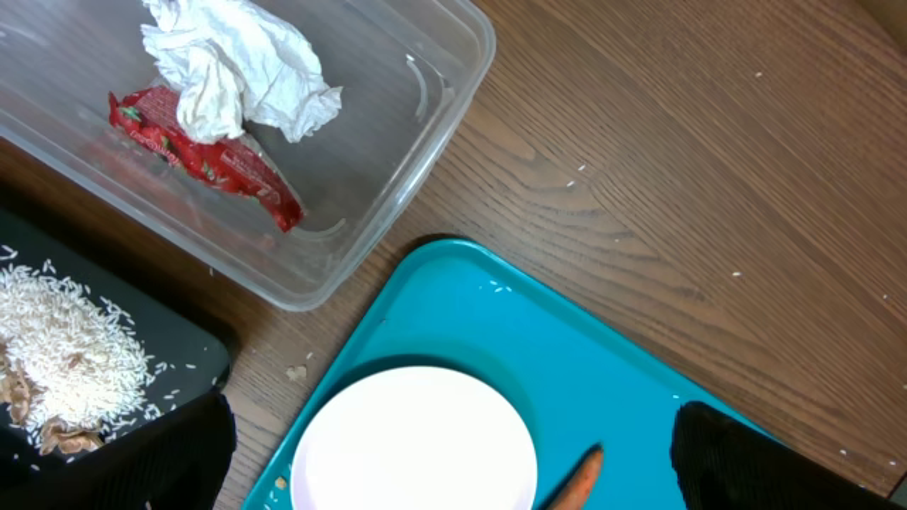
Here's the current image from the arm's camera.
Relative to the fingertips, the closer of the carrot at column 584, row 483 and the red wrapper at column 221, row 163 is the red wrapper.
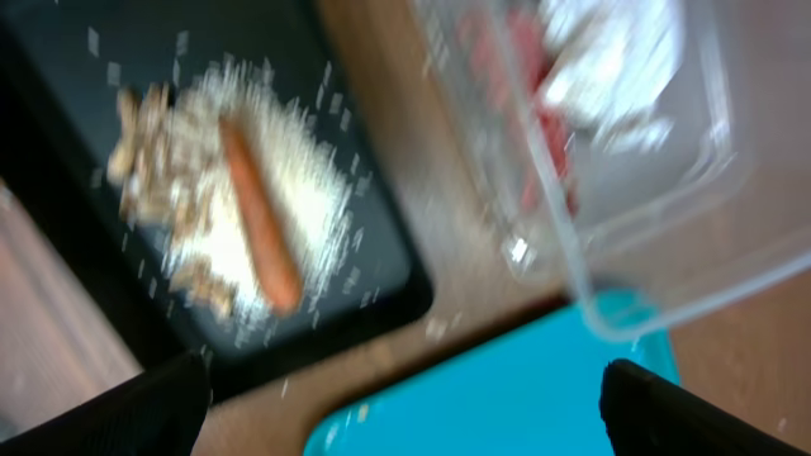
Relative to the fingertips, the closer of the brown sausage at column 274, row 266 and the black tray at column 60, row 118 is the brown sausage.
